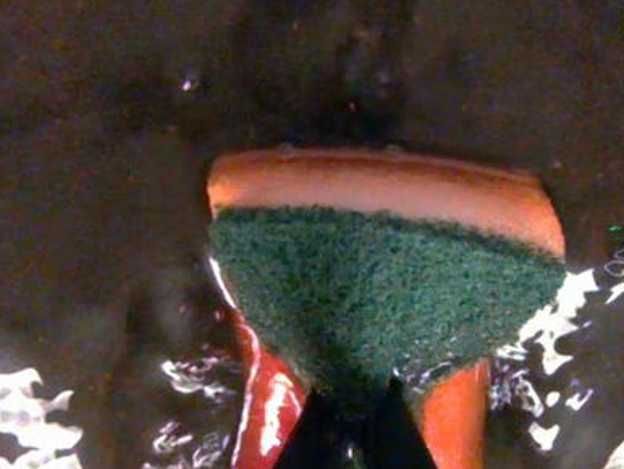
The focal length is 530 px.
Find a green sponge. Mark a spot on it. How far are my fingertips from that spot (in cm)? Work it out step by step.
Where the fingertips would meet: at (356, 408), depth ≈ 9.5 cm
Green sponge: at (379, 295), depth ≈ 8.4 cm
Forward = object depth - fingertip depth = 8.4 - 9.5 = -1.1 cm
Right of the fingertips ≈ 0.4 cm
Down from the fingertips ≈ -2.2 cm
Straight-line distance = √(forward² + right² + down²) = √((-1.1)² + 0.4² + (-2.2)²) = 2.5 cm
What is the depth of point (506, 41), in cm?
9.4
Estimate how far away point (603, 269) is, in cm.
10.5
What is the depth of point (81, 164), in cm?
9.2
